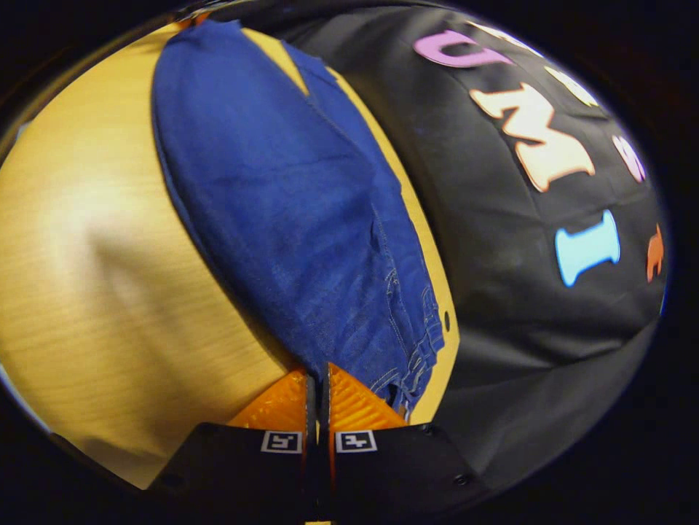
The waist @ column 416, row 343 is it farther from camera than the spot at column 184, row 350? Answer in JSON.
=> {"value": true}
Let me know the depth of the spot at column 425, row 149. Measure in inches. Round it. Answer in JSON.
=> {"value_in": 22}
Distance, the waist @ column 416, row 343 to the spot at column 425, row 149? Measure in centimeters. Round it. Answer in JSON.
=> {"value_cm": 58}
